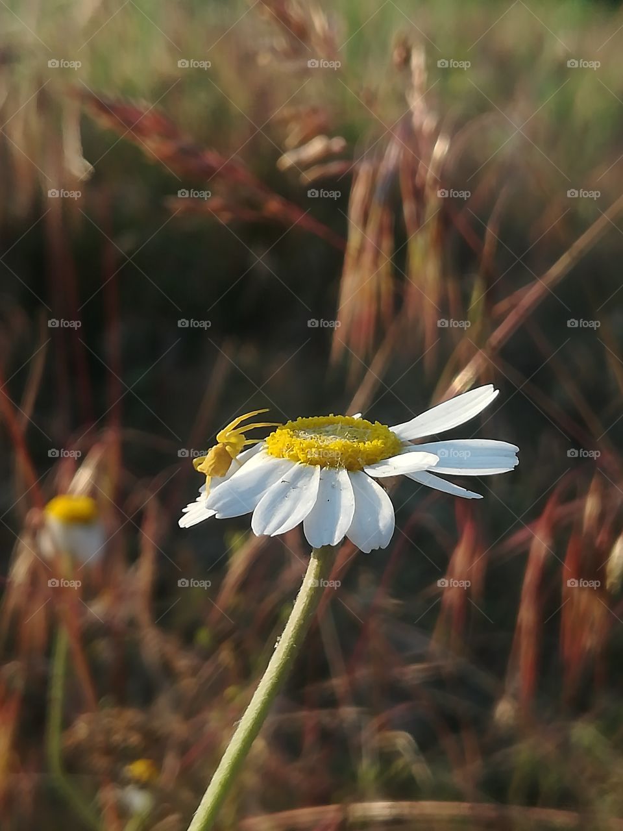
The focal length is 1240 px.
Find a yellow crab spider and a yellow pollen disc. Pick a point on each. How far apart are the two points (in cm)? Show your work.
Yellow crab spider: pixel (228, 446), depth ≈ 9.9 cm
Yellow pollen disc: pixel (334, 442), depth ≈ 9.6 cm
Offset across the image ≈ 0.8 cm
Depth offset = 9.9 - 9.6 = 0.3 cm
Distance = sqrt(offset across the image^2 + depth offset^2) = sqrt(0.8^2 + 0.3^2) = 0.9 cm
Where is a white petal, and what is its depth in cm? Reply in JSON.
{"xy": [447, 414], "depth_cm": 10.4}
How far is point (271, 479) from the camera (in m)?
0.097
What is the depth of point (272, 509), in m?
0.093
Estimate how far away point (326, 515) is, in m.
0.090
